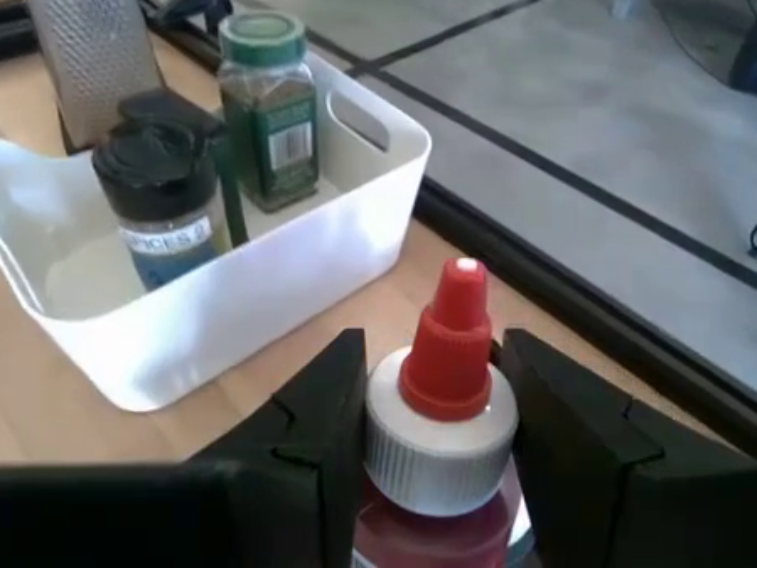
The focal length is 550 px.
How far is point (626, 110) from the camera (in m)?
2.118
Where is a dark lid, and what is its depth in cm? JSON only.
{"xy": [150, 157], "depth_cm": 21.0}
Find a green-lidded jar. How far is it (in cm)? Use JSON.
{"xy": [263, 76], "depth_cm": 29.2}
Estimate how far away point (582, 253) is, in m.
1.554
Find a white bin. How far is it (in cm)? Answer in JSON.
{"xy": [150, 342], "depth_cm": 21.6}
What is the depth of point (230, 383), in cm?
26.7
